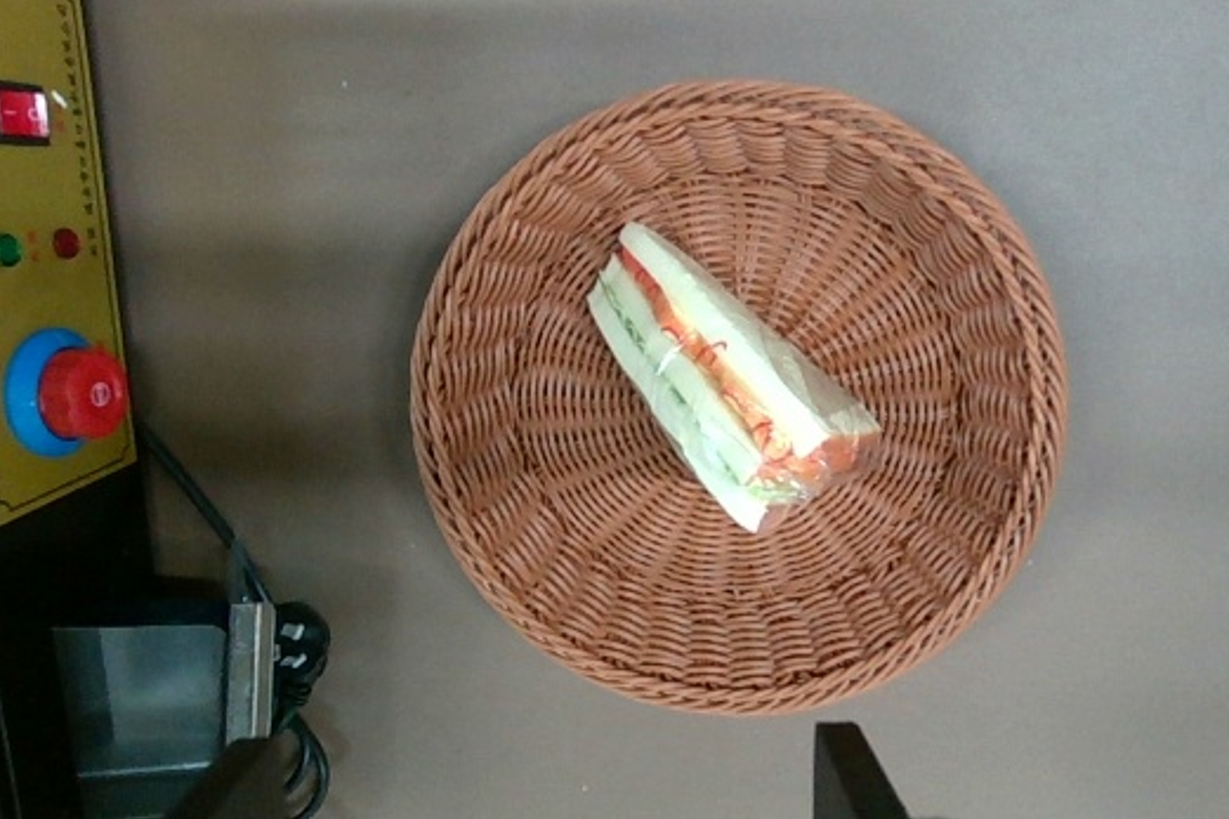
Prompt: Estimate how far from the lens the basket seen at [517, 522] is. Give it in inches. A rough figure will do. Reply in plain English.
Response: The range from the camera to the basket seen at [517, 522] is 18 inches.

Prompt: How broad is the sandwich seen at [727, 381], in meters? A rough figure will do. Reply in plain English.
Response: A gripper closing on the sandwich seen at [727, 381] needs an opening of about 0.06 meters.

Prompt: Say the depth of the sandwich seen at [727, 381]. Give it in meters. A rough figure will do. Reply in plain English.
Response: The distance from the camera to the sandwich seen at [727, 381] is 0.36 meters.

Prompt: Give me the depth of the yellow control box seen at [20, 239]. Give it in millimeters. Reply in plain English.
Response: Seen from the camera, the yellow control box seen at [20, 239] lies at a depth of 379 millimeters.

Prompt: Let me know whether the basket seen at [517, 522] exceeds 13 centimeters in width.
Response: yes

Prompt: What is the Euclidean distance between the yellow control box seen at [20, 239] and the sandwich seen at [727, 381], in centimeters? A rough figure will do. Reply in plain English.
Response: The actual distance between the yellow control box seen at [20, 239] and the sandwich seen at [727, 381] is close to 30 centimeters.

